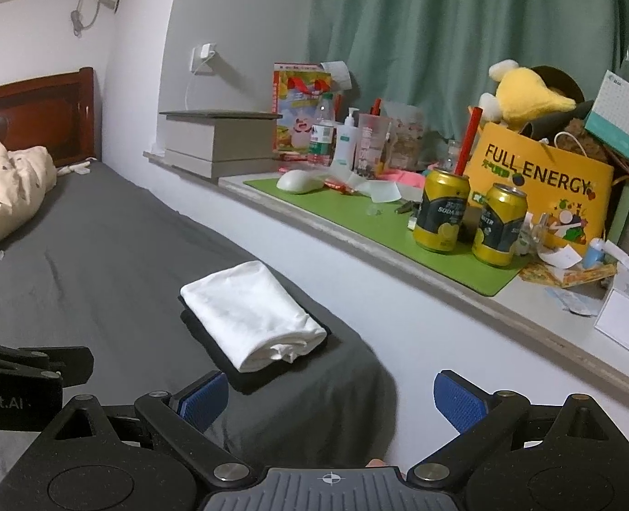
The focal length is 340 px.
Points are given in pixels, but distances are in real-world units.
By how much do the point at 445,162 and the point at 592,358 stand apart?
2.255ft

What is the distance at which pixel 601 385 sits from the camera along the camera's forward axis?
0.28m

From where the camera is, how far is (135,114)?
1186mm

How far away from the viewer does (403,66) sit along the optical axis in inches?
39.02

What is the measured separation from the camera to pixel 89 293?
55.0 cm

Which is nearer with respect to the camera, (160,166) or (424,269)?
(424,269)

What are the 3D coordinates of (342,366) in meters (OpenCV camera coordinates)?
(0.040, 0.159, 0.473)

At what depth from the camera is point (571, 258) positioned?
0.53m

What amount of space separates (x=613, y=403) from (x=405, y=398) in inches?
13.19

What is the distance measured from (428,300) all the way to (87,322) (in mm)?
545

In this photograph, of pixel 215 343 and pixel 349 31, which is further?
pixel 349 31

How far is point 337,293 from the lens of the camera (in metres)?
0.58

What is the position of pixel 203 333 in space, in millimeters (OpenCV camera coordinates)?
(-171, 116, 497)

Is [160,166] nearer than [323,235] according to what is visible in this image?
No

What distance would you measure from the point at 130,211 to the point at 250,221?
0.47m

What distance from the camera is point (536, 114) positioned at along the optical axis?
1.809 ft

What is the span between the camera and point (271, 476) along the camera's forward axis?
0.05 meters

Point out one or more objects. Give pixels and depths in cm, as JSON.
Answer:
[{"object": "folded black garment", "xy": [249, 381], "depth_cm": 41.7}, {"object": "folded white garment", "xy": [251, 311], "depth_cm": 47.3}, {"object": "ledge", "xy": [499, 319], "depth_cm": 35.9}]
